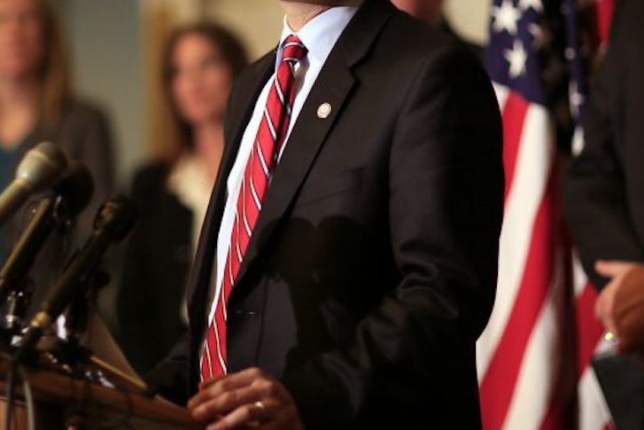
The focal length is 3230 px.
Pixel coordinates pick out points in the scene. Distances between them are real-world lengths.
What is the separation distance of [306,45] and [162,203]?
4.11 metres

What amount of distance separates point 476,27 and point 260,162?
446cm

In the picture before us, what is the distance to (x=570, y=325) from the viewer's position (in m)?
7.02

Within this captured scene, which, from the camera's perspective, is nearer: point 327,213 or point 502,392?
point 327,213

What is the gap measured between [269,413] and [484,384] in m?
3.07

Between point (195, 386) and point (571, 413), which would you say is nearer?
point (195, 386)

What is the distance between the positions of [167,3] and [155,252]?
281 cm

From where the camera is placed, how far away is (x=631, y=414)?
6.06 meters

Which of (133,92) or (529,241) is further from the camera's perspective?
(133,92)

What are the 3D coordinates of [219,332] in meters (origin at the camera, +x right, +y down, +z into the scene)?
(-0.15, 0.17, 4.66)

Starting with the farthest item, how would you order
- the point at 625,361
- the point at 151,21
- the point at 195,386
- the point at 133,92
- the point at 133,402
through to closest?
the point at 133,92
the point at 151,21
the point at 625,361
the point at 195,386
the point at 133,402

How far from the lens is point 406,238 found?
4305 mm

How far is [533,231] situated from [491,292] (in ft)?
8.83

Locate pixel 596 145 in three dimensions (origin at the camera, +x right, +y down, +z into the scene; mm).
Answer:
(548, -138, 6459)

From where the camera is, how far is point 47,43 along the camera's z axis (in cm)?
917

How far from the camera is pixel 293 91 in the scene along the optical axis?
4739 millimetres

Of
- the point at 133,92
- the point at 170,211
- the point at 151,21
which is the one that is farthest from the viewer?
the point at 133,92

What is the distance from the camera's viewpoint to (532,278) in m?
6.99

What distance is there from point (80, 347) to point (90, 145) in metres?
4.90

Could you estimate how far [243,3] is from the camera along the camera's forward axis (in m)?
10.7

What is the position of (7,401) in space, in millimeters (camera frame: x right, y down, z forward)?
(-361, 214, 3713)

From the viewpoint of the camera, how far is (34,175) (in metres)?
3.80

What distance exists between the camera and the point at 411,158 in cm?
435
